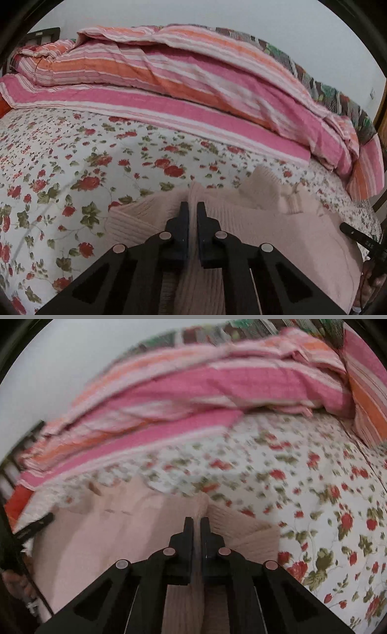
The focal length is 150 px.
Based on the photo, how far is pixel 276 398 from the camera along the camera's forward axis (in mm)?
247

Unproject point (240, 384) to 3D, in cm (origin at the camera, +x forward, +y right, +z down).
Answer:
(24.7, 8.9, -18.1)

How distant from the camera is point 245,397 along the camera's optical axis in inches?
10.36

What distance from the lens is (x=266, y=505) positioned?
14.1 cm

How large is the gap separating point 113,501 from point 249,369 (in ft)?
1.105

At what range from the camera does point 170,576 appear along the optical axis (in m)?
0.063

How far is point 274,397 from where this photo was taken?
248 mm

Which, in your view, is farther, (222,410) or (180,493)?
(222,410)

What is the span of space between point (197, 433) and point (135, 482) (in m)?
0.151

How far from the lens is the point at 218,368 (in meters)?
0.245

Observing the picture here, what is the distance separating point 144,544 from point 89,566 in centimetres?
8.7

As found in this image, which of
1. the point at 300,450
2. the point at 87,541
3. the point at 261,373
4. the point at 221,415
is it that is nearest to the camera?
the point at 87,541

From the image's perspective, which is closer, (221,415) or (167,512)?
(167,512)

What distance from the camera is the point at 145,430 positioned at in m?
0.353

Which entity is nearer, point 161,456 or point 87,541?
point 87,541

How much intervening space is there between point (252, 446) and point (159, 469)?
0.156 m

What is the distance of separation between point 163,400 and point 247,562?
0.325 m

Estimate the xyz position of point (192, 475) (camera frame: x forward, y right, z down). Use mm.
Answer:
(216, -2, -2)

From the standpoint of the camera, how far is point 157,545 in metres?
0.129

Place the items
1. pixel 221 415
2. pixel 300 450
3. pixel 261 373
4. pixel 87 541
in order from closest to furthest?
pixel 87 541 → pixel 300 450 → pixel 261 373 → pixel 221 415

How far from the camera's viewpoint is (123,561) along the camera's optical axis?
65 millimetres

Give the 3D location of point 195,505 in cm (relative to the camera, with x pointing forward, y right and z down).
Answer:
(15.0, 0.2, 2.9)

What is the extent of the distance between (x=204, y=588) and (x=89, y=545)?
6.16 inches
